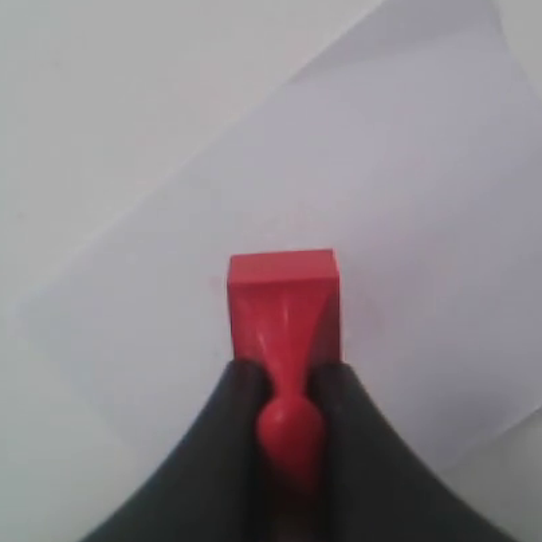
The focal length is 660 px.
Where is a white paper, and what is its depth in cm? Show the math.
Pixel: (432, 204)
Opposite edges: (230, 127), (477, 444)
Apparent size = sqrt((477 - 230)^2 + (444 - 127)^2) = 402 px
True size: about 10.7 cm
Depth = focal length * true size / apparent size = 660 * 10.7 / 402 = 17.6 cm
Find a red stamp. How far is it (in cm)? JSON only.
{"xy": [282, 290], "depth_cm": 11.7}
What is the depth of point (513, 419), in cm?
17.8
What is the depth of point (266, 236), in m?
0.173
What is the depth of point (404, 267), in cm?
17.3
